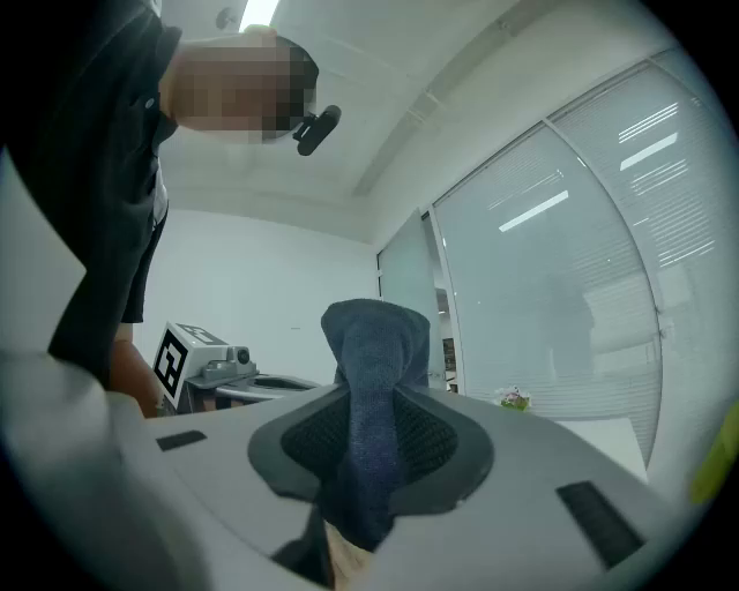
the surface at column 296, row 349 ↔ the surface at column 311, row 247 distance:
102 centimeters
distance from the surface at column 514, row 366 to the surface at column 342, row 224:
217 centimeters
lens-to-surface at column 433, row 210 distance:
135 centimeters
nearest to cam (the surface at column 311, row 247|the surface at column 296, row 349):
The surface at column 296, row 349
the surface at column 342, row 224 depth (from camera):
210 centimeters
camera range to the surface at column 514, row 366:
73 centimeters
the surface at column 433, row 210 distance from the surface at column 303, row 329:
155 centimeters
